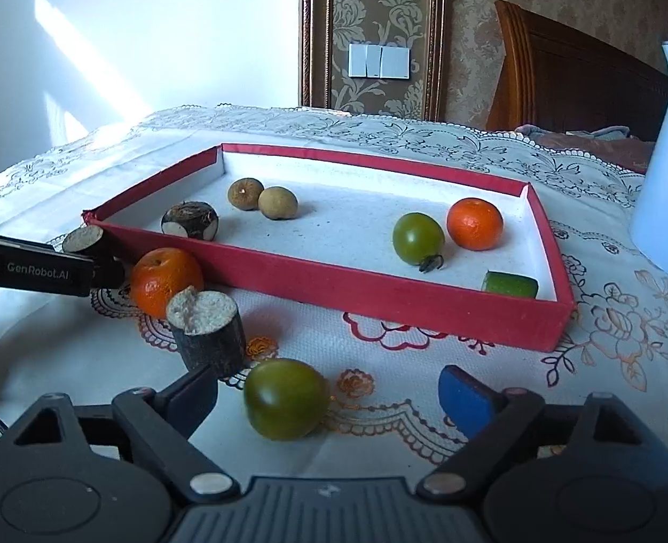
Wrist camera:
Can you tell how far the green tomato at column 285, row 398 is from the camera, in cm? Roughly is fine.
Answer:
Approx. 14 cm.
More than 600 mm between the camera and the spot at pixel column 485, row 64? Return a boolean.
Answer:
True
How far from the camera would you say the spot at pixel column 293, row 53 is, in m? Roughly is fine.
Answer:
Approx. 0.89 m.
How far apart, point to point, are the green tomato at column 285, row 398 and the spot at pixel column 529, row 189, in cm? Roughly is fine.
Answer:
Approx. 28 cm.
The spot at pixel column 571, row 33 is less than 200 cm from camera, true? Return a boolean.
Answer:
True
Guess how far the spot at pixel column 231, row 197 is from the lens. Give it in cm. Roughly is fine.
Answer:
Approx. 32 cm.
